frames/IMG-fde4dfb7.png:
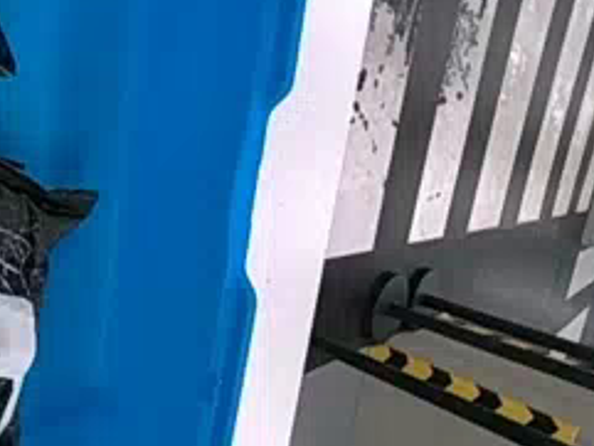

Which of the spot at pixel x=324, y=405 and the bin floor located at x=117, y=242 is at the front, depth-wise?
The bin floor located at x=117, y=242

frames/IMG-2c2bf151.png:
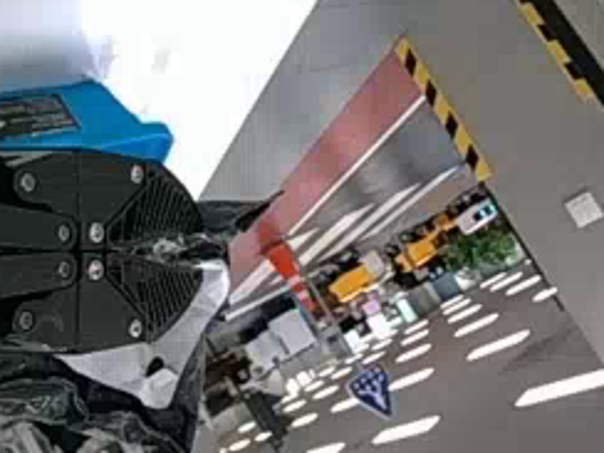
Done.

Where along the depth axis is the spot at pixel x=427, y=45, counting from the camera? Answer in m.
2.49 metres

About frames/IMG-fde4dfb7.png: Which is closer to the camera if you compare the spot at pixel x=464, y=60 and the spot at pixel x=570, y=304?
The spot at pixel x=464, y=60

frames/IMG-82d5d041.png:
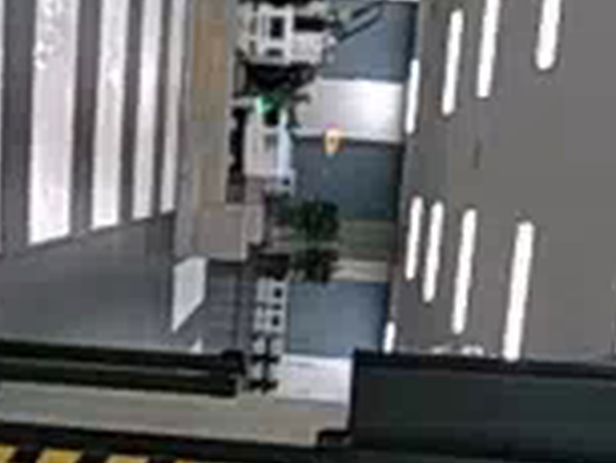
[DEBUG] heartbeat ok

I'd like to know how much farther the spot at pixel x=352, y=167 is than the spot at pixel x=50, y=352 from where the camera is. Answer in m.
8.56 metres

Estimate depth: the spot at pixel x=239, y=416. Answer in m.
2.77 metres

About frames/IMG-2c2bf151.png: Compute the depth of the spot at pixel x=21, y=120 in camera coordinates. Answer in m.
0.41 metres

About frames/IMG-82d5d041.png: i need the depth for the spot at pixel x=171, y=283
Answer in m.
6.64 metres

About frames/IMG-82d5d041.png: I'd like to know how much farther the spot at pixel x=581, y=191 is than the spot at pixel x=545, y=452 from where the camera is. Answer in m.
3.79 metres

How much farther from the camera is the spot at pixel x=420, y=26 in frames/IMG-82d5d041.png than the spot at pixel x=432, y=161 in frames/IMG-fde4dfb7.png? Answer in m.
8.31 metres

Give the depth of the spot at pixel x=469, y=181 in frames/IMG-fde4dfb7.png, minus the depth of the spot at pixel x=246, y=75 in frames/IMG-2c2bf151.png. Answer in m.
2.31 metres

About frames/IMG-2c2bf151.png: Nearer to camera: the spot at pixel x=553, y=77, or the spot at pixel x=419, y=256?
The spot at pixel x=553, y=77

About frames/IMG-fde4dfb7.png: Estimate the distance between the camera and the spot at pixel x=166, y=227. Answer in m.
0.23 metres

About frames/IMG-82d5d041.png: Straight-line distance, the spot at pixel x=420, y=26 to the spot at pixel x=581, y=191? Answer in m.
5.81 metres

